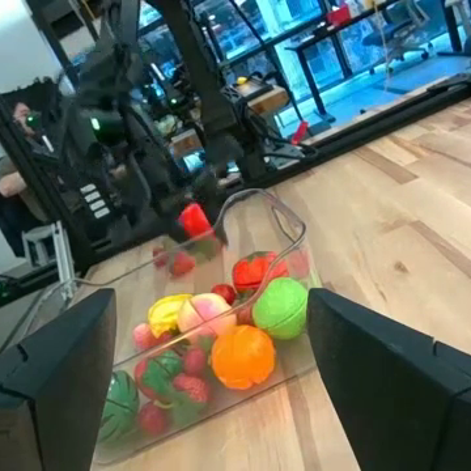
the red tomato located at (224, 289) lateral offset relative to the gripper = 2.7 centimeters right
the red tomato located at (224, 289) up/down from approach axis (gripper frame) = 12.6 centimeters down
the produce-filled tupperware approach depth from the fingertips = 16.2 centimeters
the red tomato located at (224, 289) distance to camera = 38.3 centimeters
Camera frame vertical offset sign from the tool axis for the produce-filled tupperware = down
